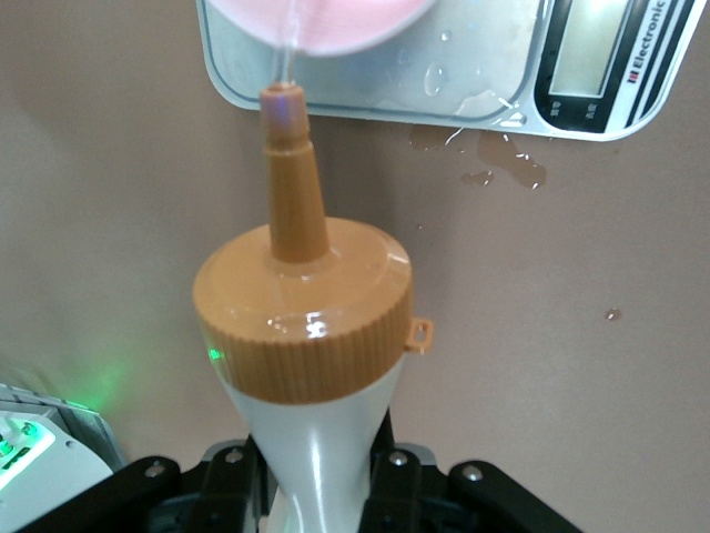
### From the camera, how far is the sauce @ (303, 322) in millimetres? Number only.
86

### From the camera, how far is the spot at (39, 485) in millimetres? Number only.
468

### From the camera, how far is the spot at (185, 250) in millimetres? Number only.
314

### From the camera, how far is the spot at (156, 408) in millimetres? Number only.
441

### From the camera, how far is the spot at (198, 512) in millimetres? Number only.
89

